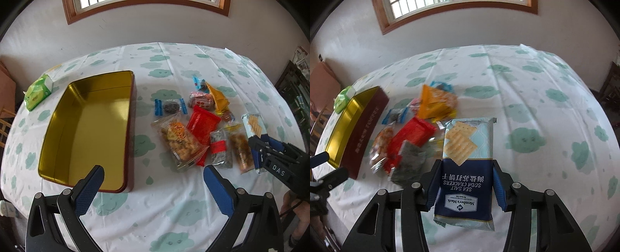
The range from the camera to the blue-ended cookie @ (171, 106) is 0.224 m.
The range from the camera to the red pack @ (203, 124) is 0.208 m.
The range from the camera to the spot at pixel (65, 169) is 0.180 m.
